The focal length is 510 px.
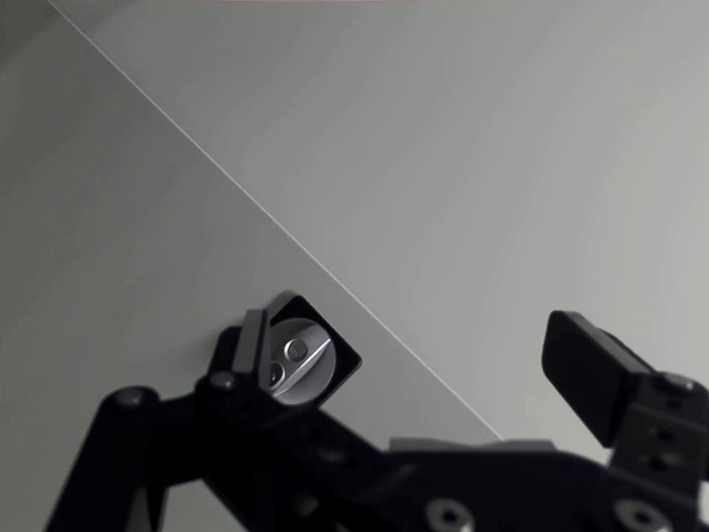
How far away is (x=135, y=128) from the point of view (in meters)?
0.59

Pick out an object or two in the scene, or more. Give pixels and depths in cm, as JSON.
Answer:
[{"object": "black square plate", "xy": [347, 360], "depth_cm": 43.9}]

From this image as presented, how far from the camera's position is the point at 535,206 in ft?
1.70

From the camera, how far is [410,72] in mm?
597

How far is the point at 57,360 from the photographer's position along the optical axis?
1.590 feet

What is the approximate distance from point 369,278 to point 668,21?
1.438 ft

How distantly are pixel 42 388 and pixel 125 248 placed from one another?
16.2 cm

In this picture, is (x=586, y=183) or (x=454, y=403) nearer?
(x=454, y=403)

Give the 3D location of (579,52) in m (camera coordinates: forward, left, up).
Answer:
(0.586, -0.247, 0.236)

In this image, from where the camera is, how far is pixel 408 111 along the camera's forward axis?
57.7 centimetres

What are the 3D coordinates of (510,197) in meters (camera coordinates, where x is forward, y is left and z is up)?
(0.524, -0.155, 0.069)

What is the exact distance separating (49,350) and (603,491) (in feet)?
1.78

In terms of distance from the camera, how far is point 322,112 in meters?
0.59

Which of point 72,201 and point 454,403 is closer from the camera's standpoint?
point 454,403

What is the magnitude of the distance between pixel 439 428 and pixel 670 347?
0.20 meters

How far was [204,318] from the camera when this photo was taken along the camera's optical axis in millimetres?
488

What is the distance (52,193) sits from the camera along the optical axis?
56.7 centimetres

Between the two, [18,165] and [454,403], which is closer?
[454,403]
